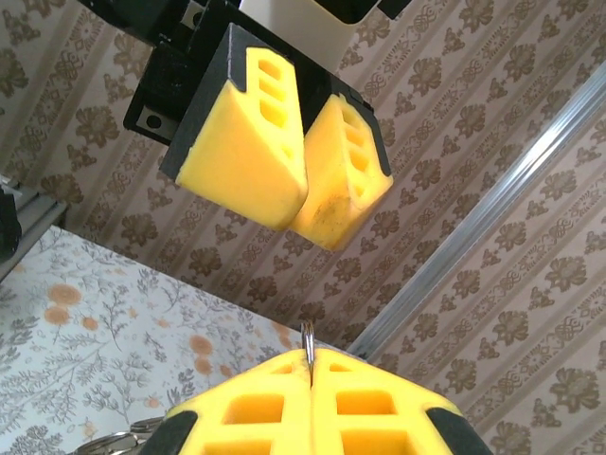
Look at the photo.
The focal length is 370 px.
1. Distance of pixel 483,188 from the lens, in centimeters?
82.0
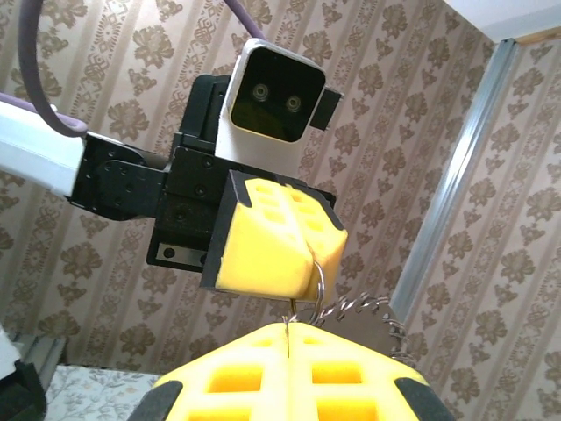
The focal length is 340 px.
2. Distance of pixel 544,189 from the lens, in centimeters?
68.3
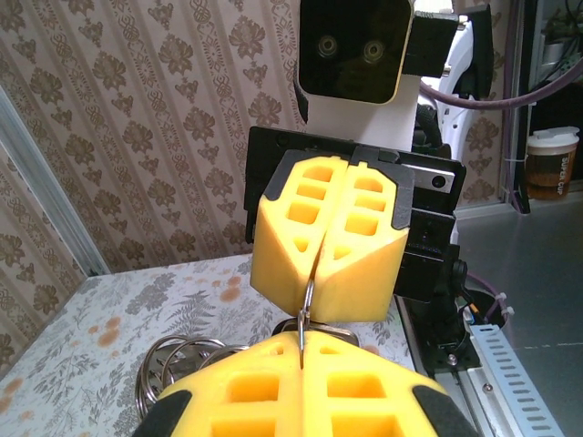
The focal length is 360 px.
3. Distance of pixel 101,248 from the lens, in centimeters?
91.4
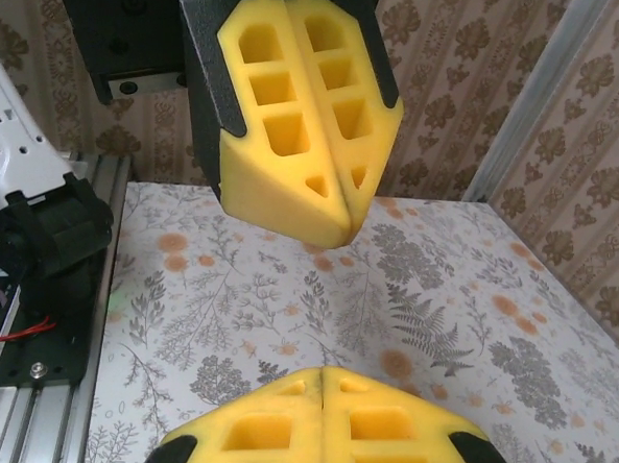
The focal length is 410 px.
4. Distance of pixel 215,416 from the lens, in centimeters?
7.0
